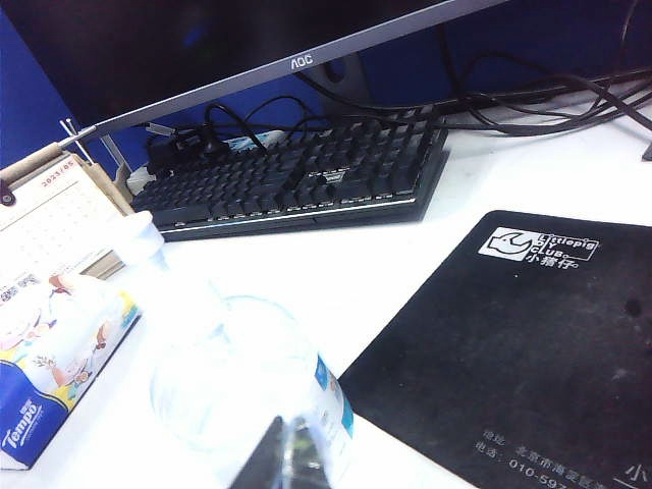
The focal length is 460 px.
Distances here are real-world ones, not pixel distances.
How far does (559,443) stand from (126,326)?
35.8 cm

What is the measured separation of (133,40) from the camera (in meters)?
0.49

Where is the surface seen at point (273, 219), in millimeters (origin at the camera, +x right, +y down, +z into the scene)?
(-59, -24, 468)

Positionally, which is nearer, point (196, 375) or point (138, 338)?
point (196, 375)

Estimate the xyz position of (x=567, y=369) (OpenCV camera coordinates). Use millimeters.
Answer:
(125, 67, 247)

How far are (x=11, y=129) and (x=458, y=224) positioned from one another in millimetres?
713

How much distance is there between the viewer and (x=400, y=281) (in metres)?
0.35

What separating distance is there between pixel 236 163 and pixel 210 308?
1.327 ft

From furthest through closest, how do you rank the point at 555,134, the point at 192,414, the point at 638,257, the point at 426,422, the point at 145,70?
the point at 145,70 → the point at 555,134 → the point at 638,257 → the point at 426,422 → the point at 192,414

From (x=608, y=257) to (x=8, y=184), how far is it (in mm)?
575

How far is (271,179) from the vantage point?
19.79 inches

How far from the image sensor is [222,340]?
206 millimetres

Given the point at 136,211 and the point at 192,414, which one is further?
the point at 136,211

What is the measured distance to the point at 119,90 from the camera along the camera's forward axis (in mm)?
535

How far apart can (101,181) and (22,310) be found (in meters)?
0.22

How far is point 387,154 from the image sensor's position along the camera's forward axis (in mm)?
435

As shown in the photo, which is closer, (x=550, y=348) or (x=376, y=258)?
(x=550, y=348)

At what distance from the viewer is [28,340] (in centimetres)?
35.4

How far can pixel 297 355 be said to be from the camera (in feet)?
0.72

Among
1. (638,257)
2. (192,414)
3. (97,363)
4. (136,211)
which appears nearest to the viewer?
(192,414)

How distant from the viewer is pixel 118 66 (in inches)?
20.33

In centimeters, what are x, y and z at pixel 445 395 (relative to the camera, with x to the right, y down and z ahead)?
(6.4, 8.5, 25.9)

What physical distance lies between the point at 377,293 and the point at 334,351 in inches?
2.34
